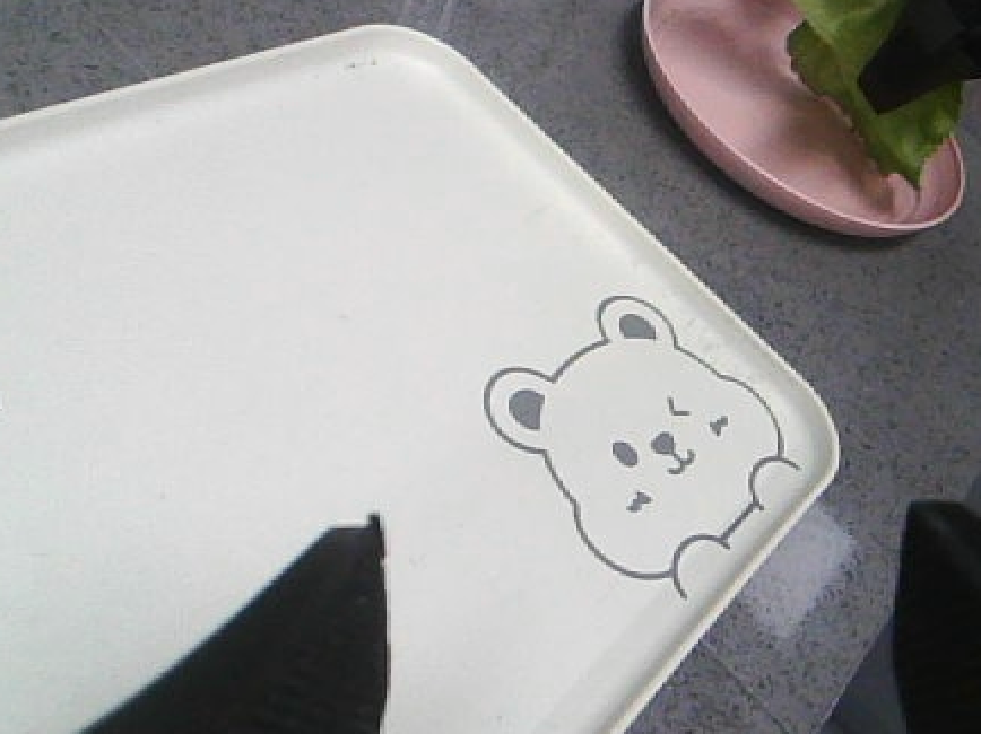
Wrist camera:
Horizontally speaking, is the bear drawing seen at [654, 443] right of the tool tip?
Yes.
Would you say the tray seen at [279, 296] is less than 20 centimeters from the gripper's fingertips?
No.
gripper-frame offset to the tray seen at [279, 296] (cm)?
It's 11.4 centimeters left, 6.2 centimeters down and 25.1 centimeters forward in the gripper's frame.
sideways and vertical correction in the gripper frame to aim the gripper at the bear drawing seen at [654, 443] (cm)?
You'd move 1.2 centimeters right and 12.4 centimeters down.
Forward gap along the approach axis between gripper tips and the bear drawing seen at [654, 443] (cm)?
That'd be 25.9 centimeters.
